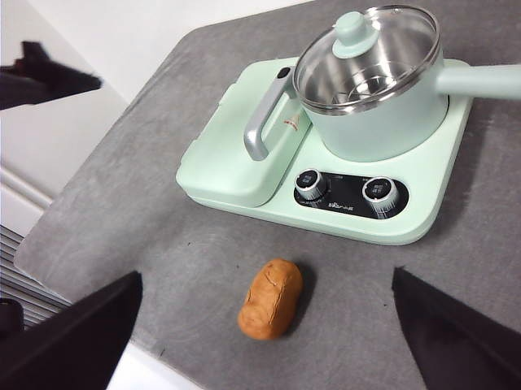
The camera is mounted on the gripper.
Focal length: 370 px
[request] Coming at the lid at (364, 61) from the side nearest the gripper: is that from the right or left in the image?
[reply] left
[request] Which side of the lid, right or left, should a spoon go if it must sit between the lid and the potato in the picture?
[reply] left
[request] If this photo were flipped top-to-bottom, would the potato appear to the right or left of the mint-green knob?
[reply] left
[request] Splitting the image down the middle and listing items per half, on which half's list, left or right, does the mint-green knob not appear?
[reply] left
